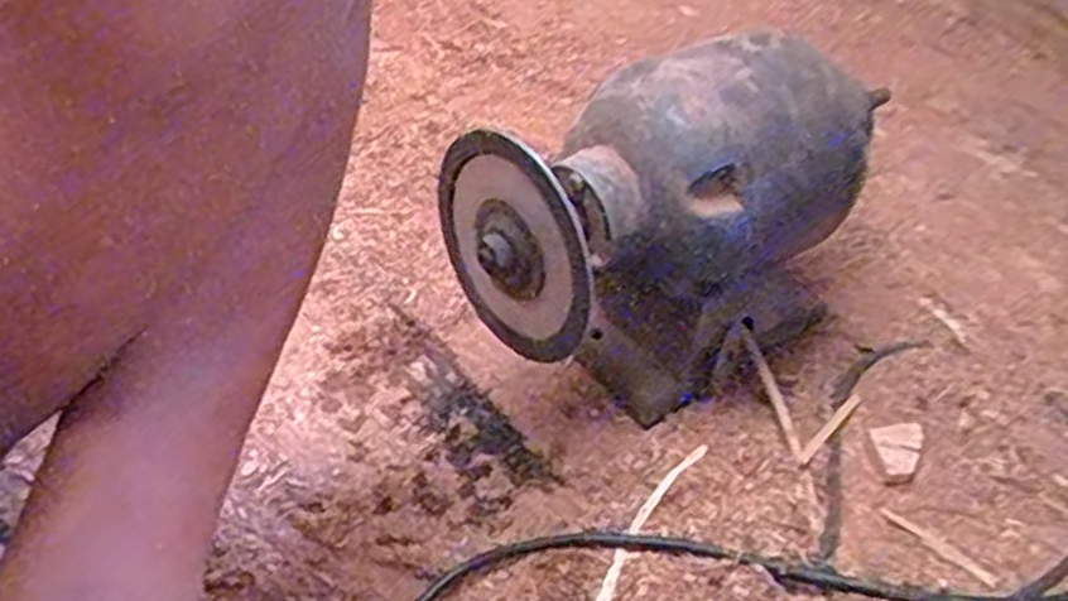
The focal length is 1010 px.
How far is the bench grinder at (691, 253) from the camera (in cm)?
58.3
